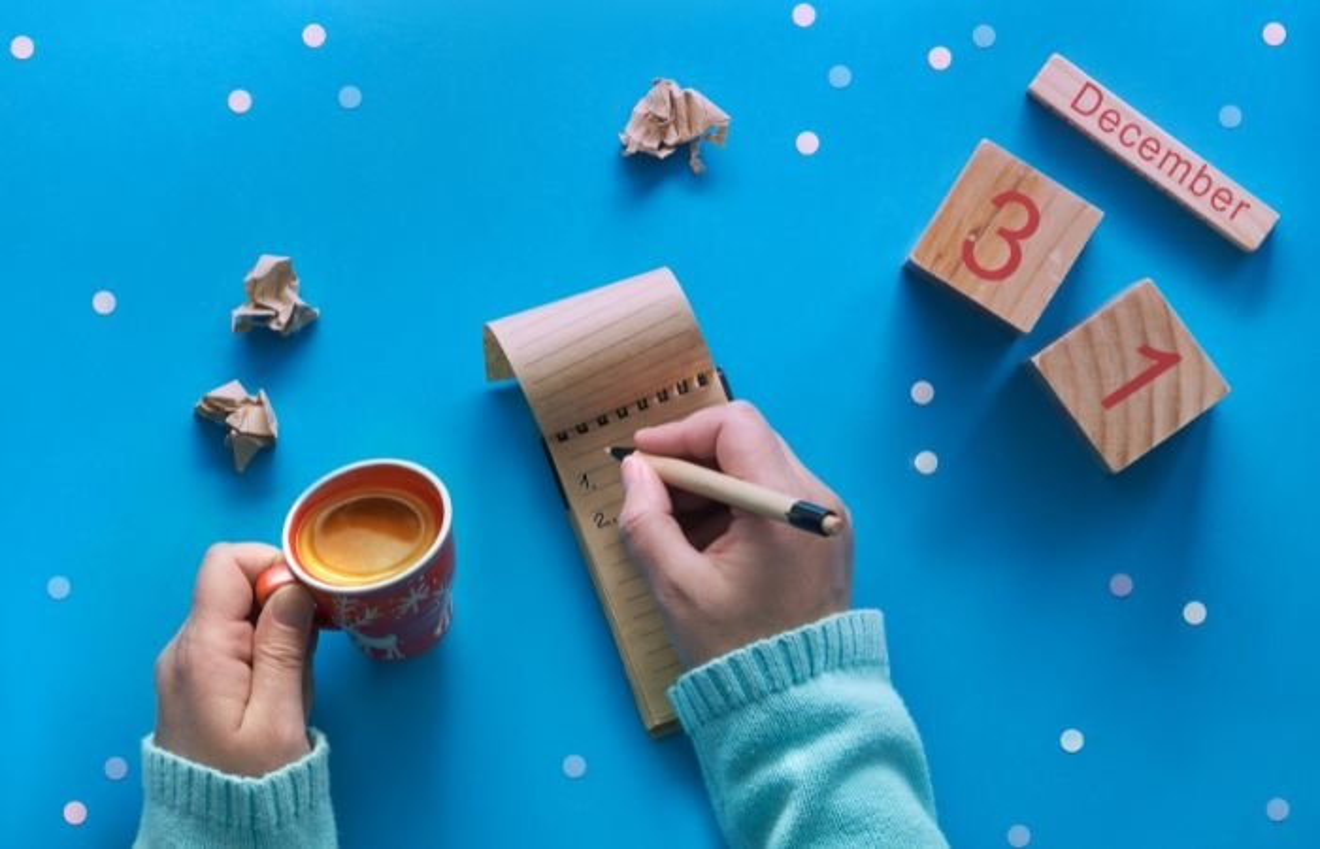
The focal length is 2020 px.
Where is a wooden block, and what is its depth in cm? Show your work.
Position in the image: (1153, 153)
Edges: (1039, 72), (1268, 234)
Size in the image = sqrt((1268 - 1039)^2 + (234 - 72)^2) = 281 px
Physical size ≈ 11.8 cm
Distance from the camera = focal length * physical size / size in the image = 2020 * 11.8 / 281 = 84.8 cm
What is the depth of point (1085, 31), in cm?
86.3
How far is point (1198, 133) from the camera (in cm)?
86.2
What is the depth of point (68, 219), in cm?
82.5
